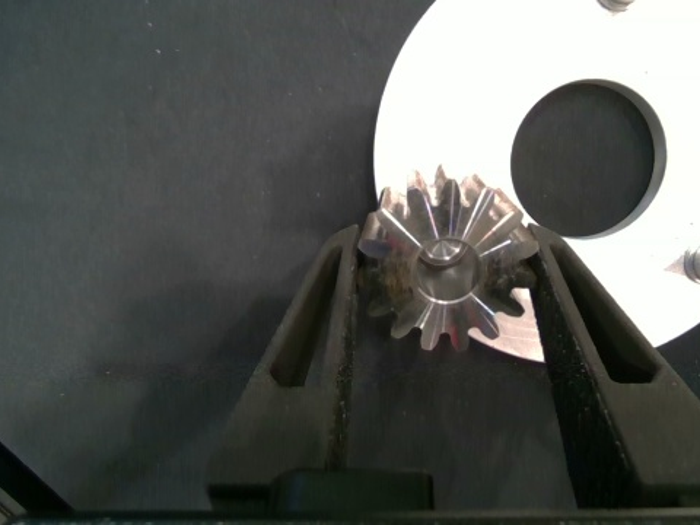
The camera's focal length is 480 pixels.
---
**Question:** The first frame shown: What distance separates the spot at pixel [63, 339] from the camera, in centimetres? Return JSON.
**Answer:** {"value_cm": 17.7}

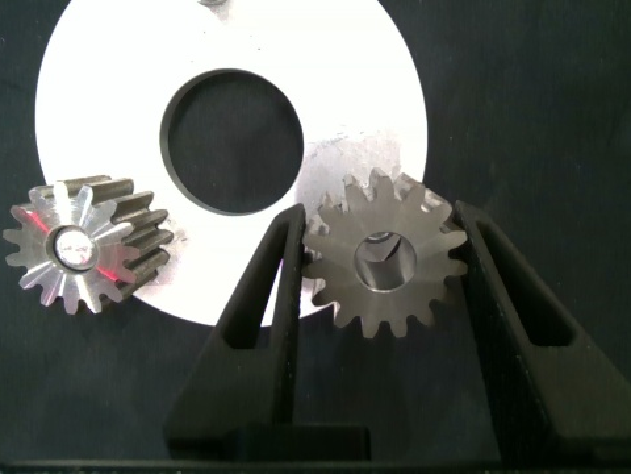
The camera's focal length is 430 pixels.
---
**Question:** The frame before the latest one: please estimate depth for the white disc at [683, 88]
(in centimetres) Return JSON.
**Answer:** {"value_cm": 13.5}

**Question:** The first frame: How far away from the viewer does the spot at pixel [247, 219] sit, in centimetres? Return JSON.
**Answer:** {"value_cm": 16.1}

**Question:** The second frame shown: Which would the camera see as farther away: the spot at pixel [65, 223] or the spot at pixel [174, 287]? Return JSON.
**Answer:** {"value": "spot at pixel [174, 287]"}

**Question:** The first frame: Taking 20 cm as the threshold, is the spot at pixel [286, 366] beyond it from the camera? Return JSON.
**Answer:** {"value": false}

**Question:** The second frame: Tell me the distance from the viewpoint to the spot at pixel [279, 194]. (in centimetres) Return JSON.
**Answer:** {"value_cm": 15.8}

